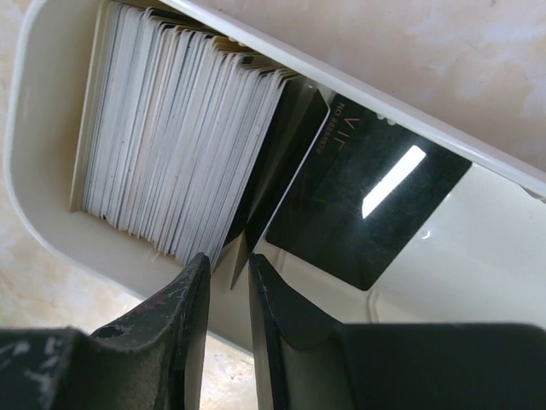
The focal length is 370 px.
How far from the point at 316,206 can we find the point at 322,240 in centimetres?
2.0

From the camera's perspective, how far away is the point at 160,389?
5.9 centimetres

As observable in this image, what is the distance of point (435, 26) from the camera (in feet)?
0.520

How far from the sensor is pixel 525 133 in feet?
0.553

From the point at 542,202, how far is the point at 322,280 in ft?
0.354

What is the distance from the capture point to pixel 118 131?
136 millimetres

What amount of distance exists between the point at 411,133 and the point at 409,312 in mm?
101

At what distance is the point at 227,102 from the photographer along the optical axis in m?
0.126

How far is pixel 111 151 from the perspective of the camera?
0.459ft

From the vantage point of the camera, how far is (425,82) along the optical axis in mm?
167

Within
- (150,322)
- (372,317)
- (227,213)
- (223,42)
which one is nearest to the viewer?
(150,322)

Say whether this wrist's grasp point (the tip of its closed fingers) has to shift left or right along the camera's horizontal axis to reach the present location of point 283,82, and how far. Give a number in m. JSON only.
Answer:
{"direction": "right", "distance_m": 0.021}

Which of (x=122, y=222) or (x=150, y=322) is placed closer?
(x=150, y=322)

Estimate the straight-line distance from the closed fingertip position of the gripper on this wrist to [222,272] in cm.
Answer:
0.9

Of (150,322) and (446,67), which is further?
(446,67)

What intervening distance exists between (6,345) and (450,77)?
180mm

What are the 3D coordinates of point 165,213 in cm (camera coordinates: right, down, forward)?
(-4.3, 0.4, 14.6)

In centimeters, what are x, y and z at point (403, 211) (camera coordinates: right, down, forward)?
(6.3, 0.3, 18.5)

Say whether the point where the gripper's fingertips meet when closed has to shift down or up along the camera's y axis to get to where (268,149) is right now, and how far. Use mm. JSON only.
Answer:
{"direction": "up", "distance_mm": 42}

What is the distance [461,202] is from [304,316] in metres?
0.131

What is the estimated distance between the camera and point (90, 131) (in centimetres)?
13.7

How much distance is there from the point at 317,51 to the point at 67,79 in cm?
10.5

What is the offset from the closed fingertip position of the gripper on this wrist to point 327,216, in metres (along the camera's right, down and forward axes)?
(0.045, -0.016, 0.044)

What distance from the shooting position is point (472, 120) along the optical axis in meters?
0.170

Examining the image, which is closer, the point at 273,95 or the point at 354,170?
the point at 273,95

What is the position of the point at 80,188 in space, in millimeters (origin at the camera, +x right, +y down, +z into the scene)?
(-80, -7, 147)

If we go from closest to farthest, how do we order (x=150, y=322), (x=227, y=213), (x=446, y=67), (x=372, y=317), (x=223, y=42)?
(x=150, y=322), (x=223, y=42), (x=227, y=213), (x=446, y=67), (x=372, y=317)
